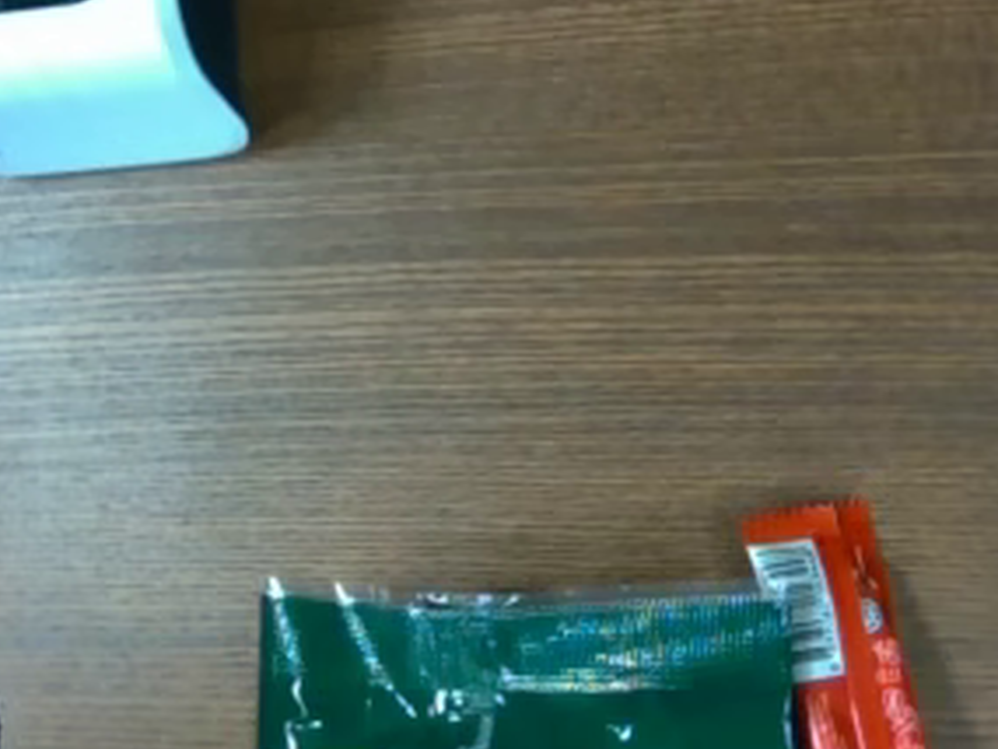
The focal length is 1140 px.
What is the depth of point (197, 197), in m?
0.31
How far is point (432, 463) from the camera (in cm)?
29.6
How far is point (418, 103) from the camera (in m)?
0.30
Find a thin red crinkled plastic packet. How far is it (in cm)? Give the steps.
Pixel: (814, 544)
Edge pixels: (806, 743), (914, 714)
Size in the image = √((914 − 806)² + (743 − 714)²) = 112 px
True size ≈ 2.6 cm
Distance from the camera = focal length × true size ÷ size in the image = 1140 × 2.6 ÷ 112 = 26.5 cm
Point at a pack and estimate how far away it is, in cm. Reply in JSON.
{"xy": [527, 747], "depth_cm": 26.0}
